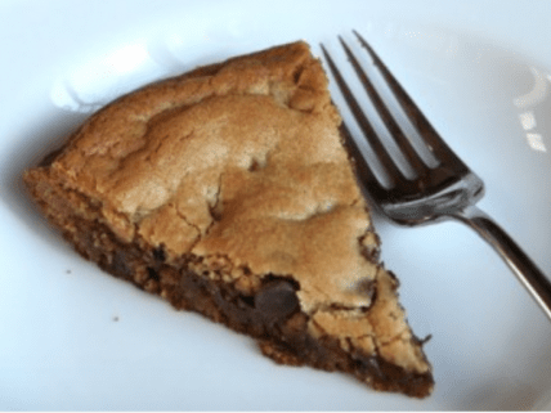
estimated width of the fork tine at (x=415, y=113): 0.003 m
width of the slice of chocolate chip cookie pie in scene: 0.061 m
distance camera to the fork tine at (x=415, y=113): 0.461 m
